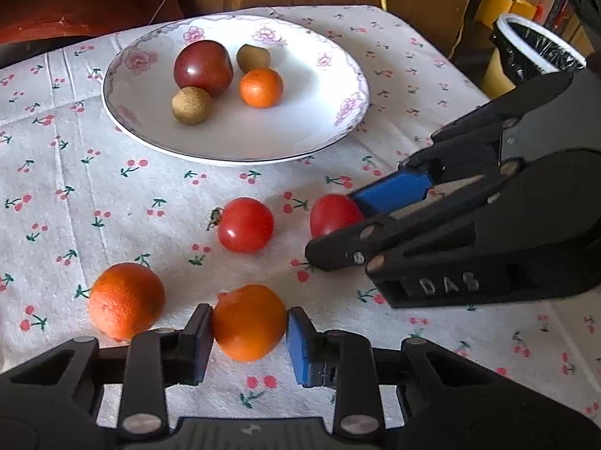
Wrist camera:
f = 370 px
| the dark red tomato at (246, 225) distance to camera (mm) | 182 |
| the dark red tomato at (246, 225) ↔ the white flowered plate at (326, 90) distance (mm) | 143 |
| grip width for the dark red tomato at (246, 225) (mm) | 28 |
| the white flowered plate at (326, 90) depth estimate (mm) | 262 |
